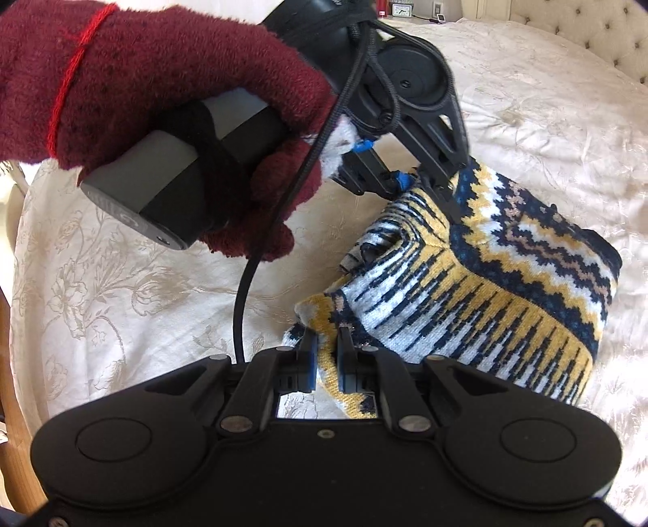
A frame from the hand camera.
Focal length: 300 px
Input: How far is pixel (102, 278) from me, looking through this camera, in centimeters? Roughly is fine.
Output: That's 22 centimeters.
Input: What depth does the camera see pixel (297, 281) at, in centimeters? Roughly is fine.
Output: That's 23 centimeters.
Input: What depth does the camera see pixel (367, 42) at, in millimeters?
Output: 104 millimeters, roughly.
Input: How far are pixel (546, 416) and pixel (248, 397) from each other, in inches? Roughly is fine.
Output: They're about 3 inches apart.
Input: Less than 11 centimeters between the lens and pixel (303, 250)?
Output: no
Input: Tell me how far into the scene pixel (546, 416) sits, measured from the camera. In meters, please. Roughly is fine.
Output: Estimated at 0.05 meters.
